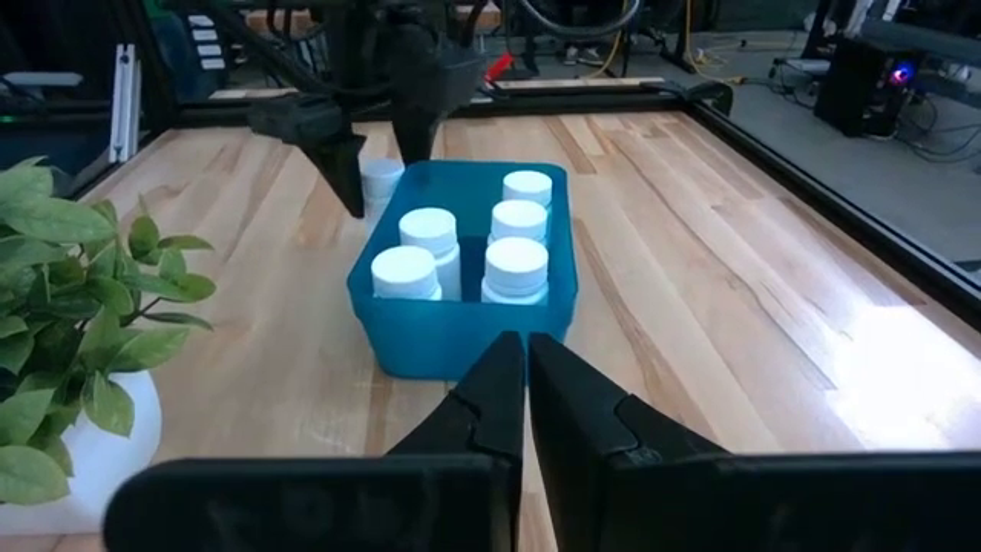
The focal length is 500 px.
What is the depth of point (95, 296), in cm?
17.8
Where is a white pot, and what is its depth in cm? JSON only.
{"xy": [111, 457], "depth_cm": 21.9}
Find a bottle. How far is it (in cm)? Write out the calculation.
Location: (515, 259)
Edges: (485, 271), (546, 271)
Size in pixels = 546 − 485 = 61 px
Physical size ≈ 3.4 cm
Depth = focal length × physical size ÷ size in pixels = 500 × 3.4 ÷ 61 = 27.9 cm
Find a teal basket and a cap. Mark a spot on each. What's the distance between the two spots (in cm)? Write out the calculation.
Teal basket: pixel (431, 336), depth ≈ 27.4 cm
Cap: pixel (403, 266), depth ≈ 27.8 cm
Gap in the image plane ≈ 4.2 cm
Depth gap = 27.8 − 27.4 = 0.4 cm
Straight-line distance = √(gap in the image plane² + depth gap²) = √(4.2² + 0.4²) = 4.2 cm
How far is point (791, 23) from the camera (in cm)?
462.3
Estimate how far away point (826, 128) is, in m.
3.143
